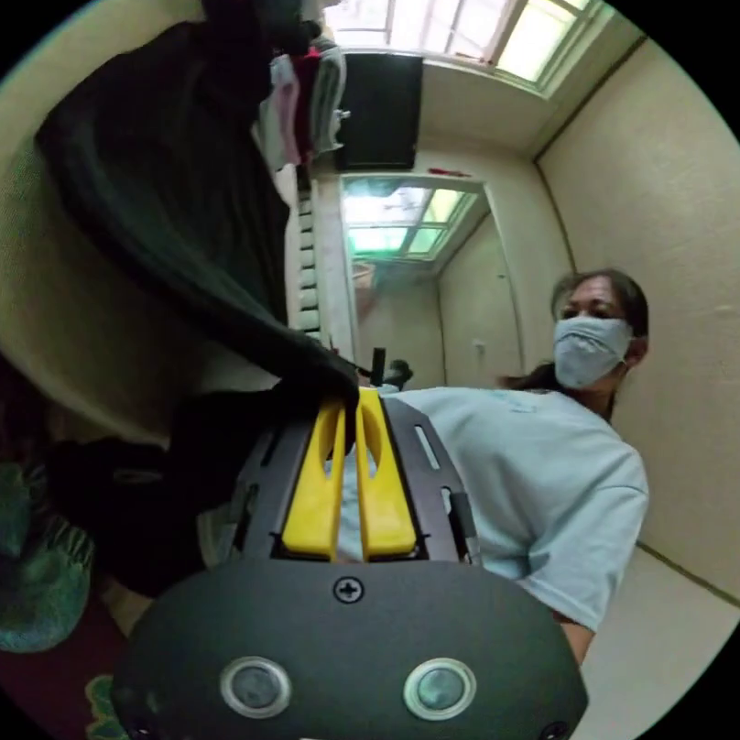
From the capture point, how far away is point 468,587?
0.042 meters

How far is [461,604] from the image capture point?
39 mm

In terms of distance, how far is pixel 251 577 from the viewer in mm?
41

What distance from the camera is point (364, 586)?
0.140 ft

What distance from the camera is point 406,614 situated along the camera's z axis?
0.038 metres

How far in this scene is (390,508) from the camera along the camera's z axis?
0.067 metres

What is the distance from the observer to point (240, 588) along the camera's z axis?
3.8 centimetres

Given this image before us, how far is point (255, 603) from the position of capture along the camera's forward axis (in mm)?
36
